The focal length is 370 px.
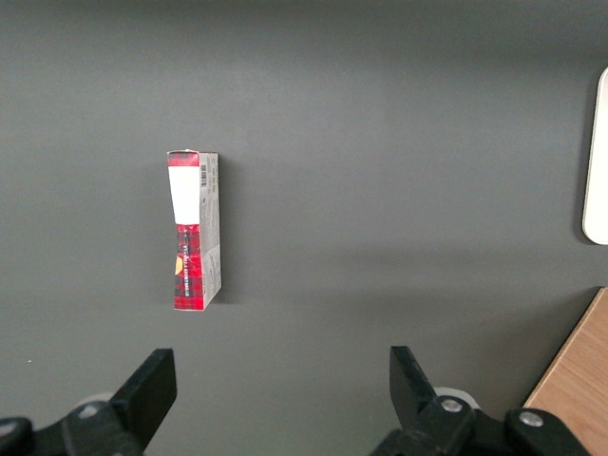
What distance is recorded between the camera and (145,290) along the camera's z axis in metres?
0.557

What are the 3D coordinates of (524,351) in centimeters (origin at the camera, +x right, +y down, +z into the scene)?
(34.6, 18.7, 58.0)

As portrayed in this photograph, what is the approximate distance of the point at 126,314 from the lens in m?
0.565

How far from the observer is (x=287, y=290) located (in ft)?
1.837

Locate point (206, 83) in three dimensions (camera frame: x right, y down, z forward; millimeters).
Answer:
(-136, -204, 500)

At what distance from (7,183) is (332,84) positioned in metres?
0.477

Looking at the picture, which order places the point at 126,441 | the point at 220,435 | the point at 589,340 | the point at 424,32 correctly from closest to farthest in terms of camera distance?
the point at 126,441, the point at 424,32, the point at 589,340, the point at 220,435

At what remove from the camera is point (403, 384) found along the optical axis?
0.383ft

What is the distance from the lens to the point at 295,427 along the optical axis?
60.9cm

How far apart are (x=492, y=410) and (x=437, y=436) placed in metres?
0.693

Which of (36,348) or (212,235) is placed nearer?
(212,235)

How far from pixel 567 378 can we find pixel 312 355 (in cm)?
36.6

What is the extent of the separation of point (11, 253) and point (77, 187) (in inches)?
5.78

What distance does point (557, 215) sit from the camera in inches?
21.13

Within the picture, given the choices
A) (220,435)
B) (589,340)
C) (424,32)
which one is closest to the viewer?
(424,32)

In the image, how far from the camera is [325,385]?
1.947 feet

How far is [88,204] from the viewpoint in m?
0.531

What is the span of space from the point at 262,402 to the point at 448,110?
20.78 inches

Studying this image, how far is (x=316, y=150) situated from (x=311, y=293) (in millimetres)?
212

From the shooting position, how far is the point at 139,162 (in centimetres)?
51.8

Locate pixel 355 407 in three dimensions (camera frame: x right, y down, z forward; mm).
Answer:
(80, 285, 602)

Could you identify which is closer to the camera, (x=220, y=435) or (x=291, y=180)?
(x=291, y=180)
